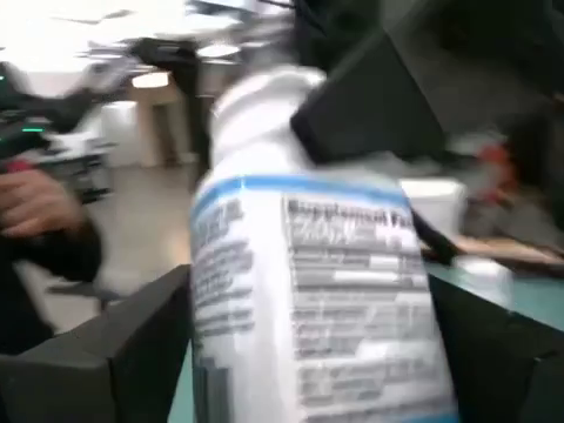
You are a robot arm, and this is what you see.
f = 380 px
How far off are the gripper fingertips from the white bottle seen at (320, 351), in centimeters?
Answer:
About 4.1 centimeters straight-line.
